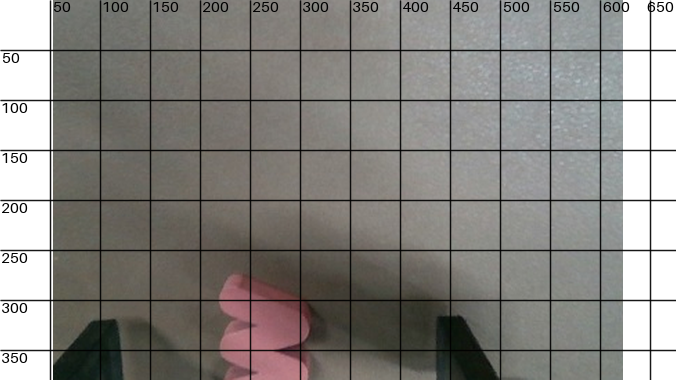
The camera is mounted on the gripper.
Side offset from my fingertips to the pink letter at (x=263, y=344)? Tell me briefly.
Estimate: 0.3 centimetres to the left.
